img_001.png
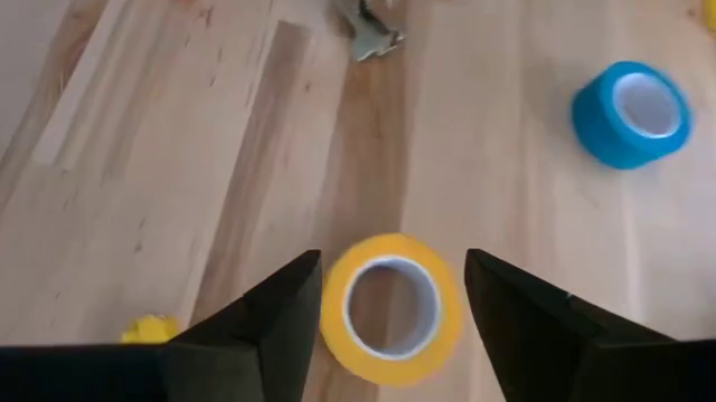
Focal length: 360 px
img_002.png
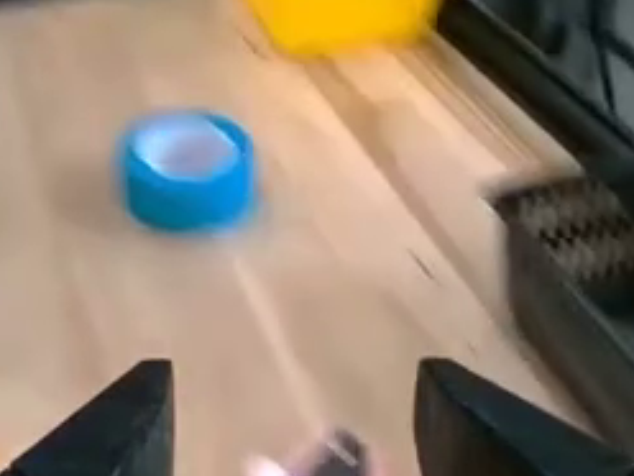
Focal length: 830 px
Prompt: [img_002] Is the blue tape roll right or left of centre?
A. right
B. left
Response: B. left

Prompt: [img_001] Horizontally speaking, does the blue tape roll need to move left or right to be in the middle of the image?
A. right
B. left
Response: B. left

